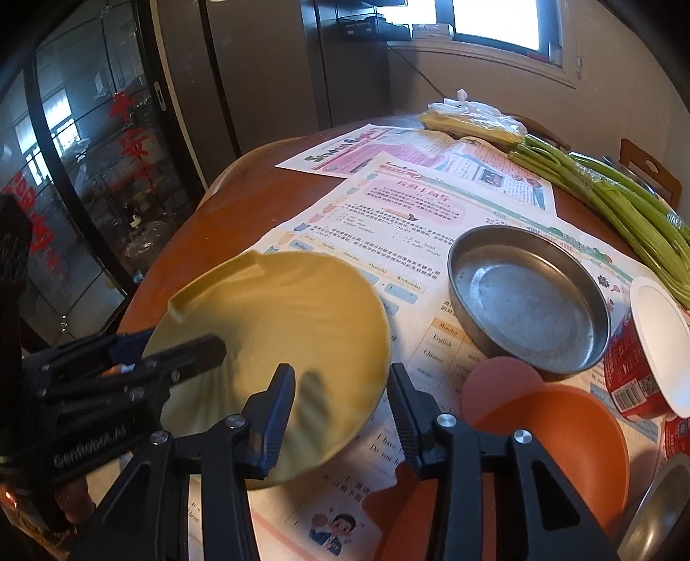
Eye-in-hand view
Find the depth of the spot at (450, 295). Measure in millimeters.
159 mm

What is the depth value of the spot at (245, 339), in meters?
0.153 m

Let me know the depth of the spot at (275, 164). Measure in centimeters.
35.6 cm

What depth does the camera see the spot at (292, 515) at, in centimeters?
9.6 cm

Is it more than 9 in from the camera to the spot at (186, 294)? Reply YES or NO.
NO

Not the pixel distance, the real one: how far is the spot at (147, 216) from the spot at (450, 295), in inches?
66.7 in

